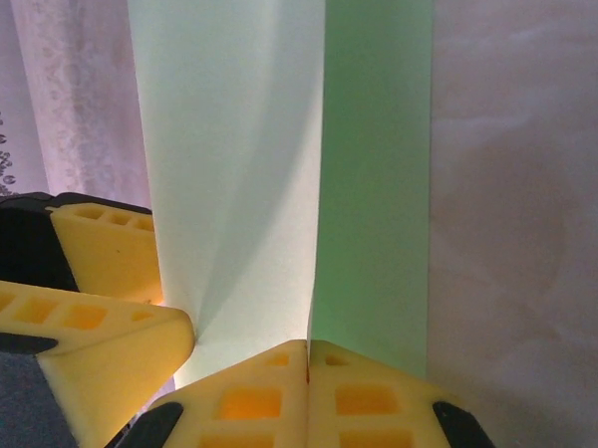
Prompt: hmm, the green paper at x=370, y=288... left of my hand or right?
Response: Right.

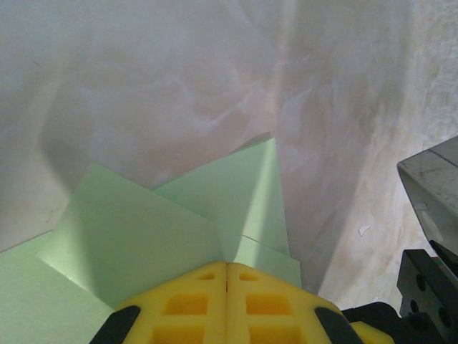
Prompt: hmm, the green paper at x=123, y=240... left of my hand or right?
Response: Left.

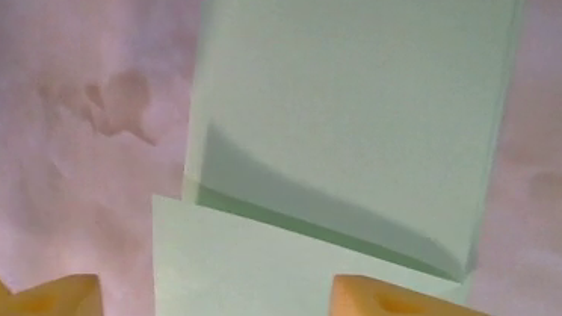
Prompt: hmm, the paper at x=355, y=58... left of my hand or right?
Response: Right.

